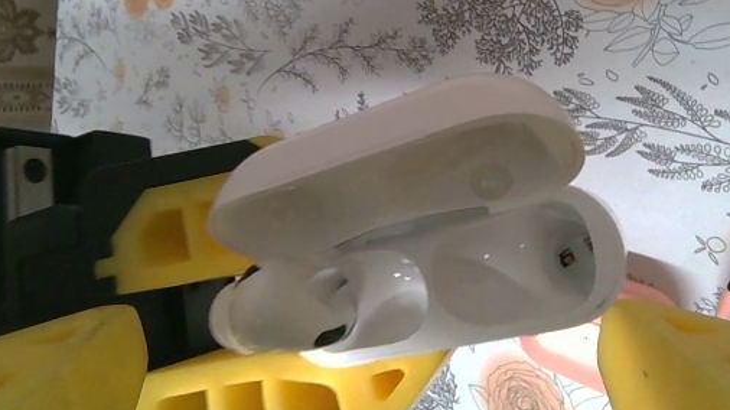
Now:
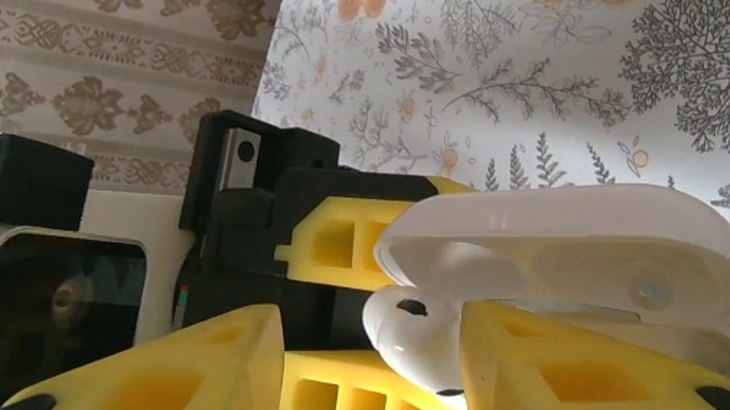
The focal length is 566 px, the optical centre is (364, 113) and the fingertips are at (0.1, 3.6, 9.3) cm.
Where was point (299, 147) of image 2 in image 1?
[102, 153]
